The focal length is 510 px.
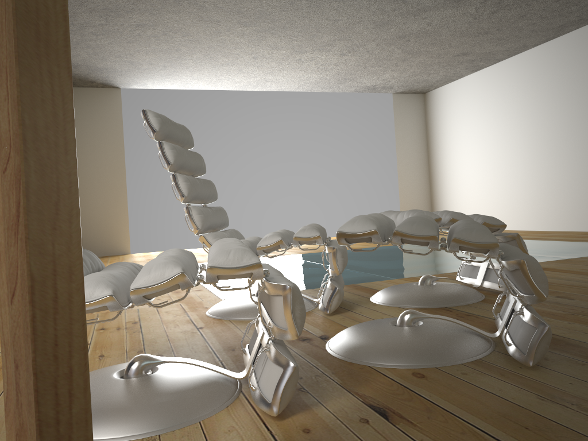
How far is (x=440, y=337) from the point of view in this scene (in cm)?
155

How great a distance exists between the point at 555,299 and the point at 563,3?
14.0 ft

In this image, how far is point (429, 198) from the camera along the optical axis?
9.19 m

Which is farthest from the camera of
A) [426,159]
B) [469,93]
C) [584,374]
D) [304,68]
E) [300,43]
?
[426,159]

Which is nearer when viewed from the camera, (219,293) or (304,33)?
(219,293)

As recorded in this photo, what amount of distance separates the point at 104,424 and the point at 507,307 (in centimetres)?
129

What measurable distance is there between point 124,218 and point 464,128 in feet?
18.0

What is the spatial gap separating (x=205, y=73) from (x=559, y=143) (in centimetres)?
474

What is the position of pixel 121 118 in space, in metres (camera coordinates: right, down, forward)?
(-2.54, -1.28, 7.49)

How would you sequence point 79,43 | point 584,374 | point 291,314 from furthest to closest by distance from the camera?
point 79,43
point 584,374
point 291,314

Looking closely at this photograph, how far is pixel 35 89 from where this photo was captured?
2.04 feet

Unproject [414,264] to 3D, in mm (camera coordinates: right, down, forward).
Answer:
(928, 457, 3925)

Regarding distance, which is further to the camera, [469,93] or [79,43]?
[469,93]

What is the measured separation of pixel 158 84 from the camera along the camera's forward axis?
741 cm

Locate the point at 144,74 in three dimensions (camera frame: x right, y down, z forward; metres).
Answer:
(-2.02, -1.77, 6.88)

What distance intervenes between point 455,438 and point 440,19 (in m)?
5.31

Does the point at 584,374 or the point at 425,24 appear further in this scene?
the point at 425,24

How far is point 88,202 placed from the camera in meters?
7.31

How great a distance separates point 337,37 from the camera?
19.4 ft

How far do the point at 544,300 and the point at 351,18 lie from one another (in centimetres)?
456

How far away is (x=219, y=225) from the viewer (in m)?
2.58

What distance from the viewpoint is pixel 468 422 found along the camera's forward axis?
1.06m

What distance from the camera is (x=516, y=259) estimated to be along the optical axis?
1363 millimetres
